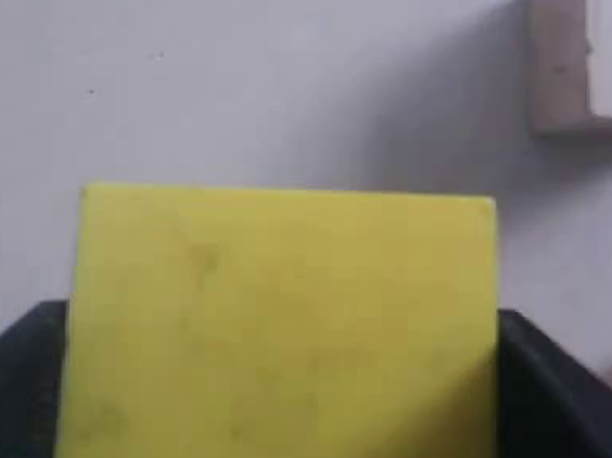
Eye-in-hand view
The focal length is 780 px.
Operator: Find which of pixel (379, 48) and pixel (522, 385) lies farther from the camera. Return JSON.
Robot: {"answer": "pixel (379, 48)"}
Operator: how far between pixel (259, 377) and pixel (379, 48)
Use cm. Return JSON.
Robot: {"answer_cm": 16.9}
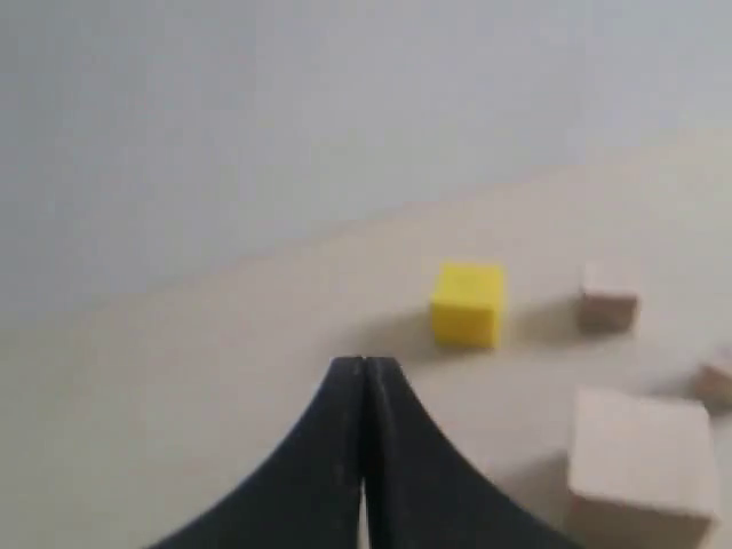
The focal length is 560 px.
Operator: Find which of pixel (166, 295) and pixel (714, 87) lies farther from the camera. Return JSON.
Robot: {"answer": "pixel (714, 87)"}
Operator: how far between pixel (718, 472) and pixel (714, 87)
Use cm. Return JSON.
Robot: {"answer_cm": 60.7}
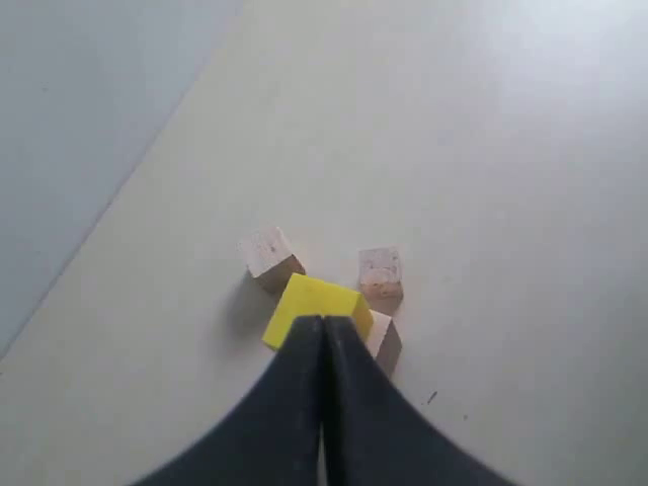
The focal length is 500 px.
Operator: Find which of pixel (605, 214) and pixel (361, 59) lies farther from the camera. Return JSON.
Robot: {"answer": "pixel (361, 59)"}
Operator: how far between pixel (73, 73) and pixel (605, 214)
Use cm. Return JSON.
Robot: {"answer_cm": 60.1}
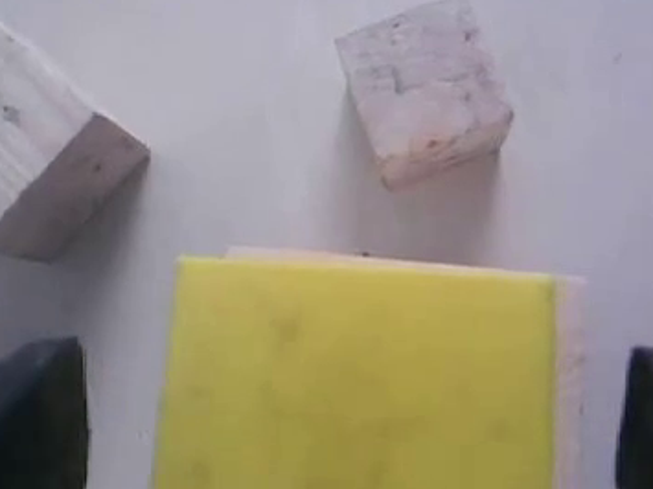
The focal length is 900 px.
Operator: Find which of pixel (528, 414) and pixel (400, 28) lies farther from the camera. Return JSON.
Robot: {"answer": "pixel (400, 28)"}
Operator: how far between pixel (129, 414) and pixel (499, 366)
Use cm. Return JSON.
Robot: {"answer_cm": 17.4}
